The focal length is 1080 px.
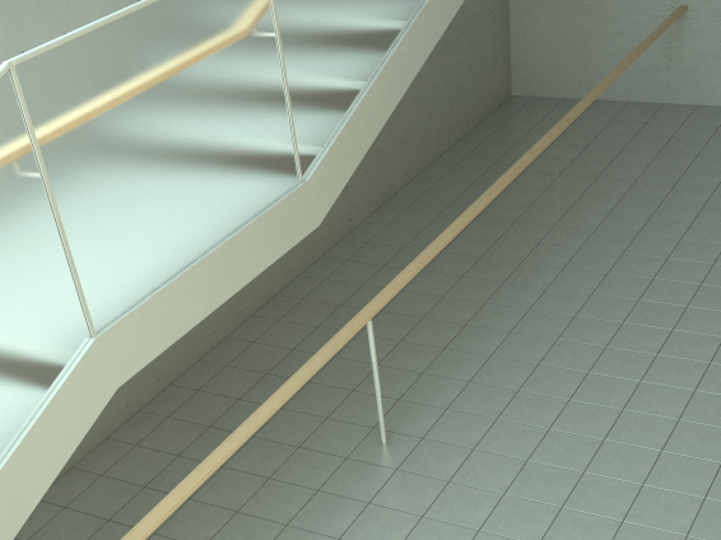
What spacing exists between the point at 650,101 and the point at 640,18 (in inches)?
29.1

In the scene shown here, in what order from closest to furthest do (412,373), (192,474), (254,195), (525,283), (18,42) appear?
(192,474) < (254,195) < (18,42) < (412,373) < (525,283)

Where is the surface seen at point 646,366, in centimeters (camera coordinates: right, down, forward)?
(174, 58, 659)

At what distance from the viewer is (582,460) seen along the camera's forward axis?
5807mm

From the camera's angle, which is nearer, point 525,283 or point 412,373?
point 412,373

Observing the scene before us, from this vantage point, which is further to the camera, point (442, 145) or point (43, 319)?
point (442, 145)

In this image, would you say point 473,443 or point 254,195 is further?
point 473,443

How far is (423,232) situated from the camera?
873 cm

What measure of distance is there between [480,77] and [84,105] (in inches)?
279

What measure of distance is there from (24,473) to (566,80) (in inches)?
325

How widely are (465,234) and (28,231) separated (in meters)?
5.12

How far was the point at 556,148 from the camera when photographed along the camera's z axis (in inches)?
393

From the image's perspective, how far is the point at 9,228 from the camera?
3.78 m

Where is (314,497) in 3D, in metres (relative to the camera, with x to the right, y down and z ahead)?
(-0.25, 1.23, 5.79)

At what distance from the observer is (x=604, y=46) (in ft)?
35.3

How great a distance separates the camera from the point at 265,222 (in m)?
5.08

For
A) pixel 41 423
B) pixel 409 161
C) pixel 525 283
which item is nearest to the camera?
pixel 41 423

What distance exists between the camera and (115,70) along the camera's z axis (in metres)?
4.17

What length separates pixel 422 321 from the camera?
7433 millimetres

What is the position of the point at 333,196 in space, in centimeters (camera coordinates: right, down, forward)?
(-14, -34, 557)

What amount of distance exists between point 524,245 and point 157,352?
4.37m

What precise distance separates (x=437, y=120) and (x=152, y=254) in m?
5.91

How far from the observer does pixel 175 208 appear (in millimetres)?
4535
